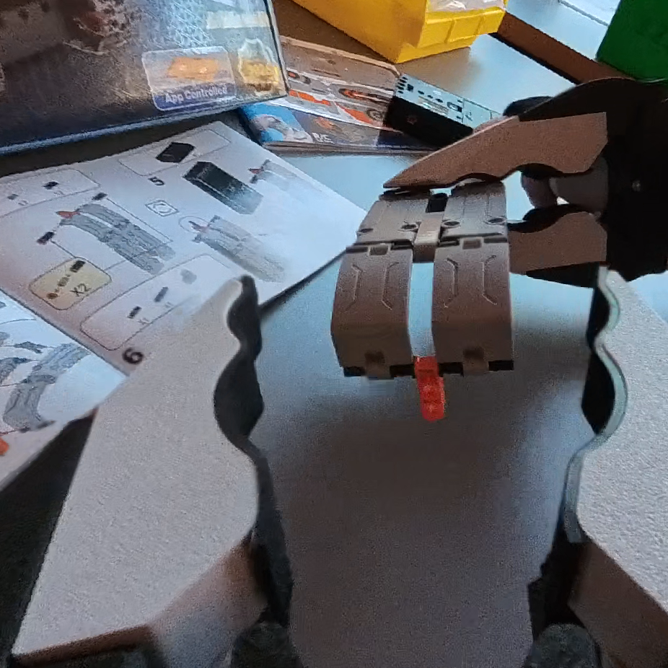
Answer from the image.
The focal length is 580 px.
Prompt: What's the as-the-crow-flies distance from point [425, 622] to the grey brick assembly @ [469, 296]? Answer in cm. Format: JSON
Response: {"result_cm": 11.3}

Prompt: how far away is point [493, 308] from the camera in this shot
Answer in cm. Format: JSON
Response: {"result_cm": 16.3}

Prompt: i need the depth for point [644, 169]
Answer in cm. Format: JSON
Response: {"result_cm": 24.2}

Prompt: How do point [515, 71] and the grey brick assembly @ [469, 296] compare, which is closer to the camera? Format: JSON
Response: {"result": "grey brick assembly @ [469, 296]"}

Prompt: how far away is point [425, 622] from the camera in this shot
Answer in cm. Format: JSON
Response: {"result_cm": 19.6}

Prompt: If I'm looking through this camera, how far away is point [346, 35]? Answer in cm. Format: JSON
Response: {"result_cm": 56.7}

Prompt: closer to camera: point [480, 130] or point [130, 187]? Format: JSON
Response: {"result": "point [480, 130]"}

